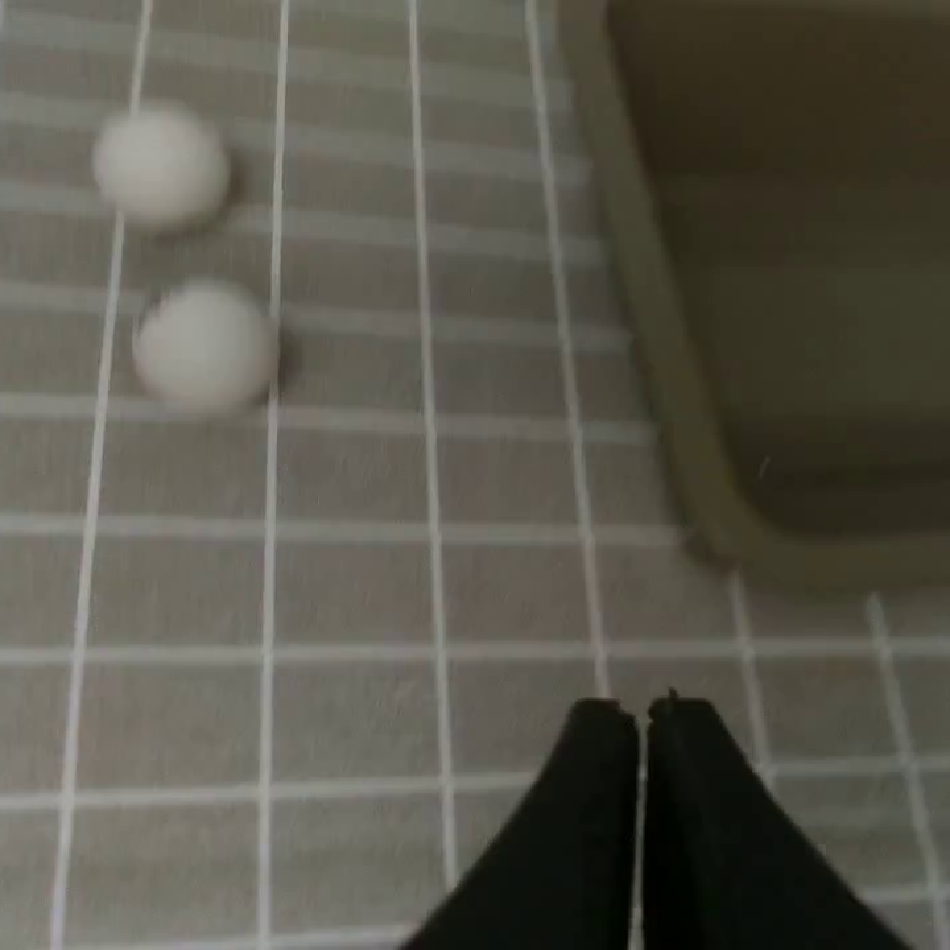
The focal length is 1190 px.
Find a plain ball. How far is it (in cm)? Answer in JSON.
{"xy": [160, 156], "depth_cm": 40.3}
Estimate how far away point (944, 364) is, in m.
0.488
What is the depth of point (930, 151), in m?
0.473
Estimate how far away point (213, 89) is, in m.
0.456
